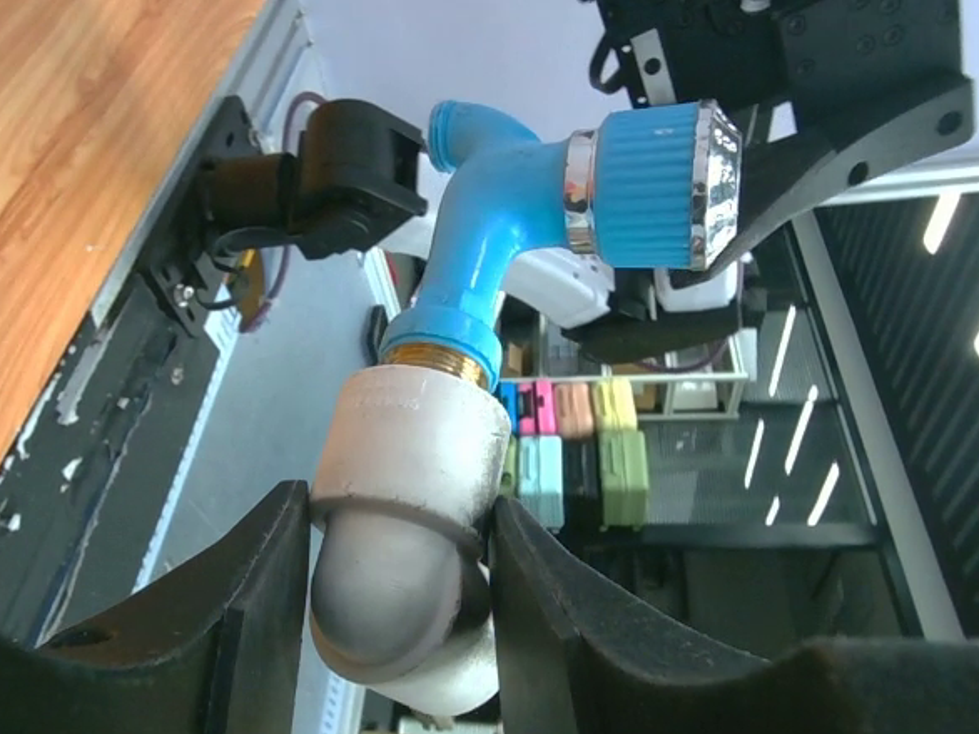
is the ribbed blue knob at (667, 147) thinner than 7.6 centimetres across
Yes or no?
Yes
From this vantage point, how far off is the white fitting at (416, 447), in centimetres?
Roughly 14.1 centimetres
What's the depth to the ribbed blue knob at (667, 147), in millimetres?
Roughly 156 millimetres
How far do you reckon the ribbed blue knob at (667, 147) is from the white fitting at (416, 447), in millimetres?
Roughly 86 millimetres
